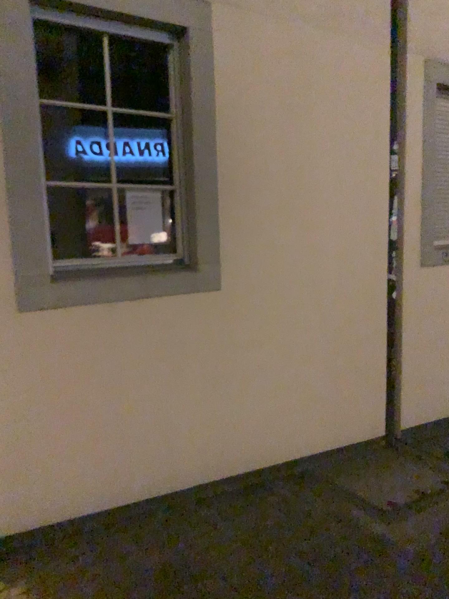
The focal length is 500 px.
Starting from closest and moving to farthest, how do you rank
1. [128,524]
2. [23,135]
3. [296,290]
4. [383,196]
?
[23,135], [128,524], [296,290], [383,196]

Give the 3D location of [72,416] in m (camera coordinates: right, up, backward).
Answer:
(-0.74, -0.60, -2.44)

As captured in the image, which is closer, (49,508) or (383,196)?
(49,508)

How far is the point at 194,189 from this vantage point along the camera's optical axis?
8.96ft

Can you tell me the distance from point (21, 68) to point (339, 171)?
2.03 meters

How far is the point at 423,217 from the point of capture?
383 cm

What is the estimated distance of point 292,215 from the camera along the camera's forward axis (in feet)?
10.3

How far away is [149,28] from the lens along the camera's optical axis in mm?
2578

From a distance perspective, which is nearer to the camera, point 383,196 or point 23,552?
point 23,552

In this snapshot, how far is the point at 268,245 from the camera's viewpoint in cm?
306

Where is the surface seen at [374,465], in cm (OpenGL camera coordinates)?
(104, -119, -344)

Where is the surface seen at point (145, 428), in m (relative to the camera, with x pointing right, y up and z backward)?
(-0.42, -0.72, -2.68)

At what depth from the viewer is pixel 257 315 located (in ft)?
10.0

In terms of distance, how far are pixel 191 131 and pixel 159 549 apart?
6.94 ft

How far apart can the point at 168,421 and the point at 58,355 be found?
74 cm

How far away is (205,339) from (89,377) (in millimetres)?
697

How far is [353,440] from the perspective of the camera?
3689 mm

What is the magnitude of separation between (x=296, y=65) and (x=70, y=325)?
6.72 ft

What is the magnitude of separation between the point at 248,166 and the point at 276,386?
137 cm

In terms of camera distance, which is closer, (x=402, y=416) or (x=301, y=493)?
(x=301, y=493)

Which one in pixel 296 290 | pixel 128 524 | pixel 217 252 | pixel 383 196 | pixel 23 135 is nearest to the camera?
pixel 23 135

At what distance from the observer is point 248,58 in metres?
2.85

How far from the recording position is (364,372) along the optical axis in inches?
145
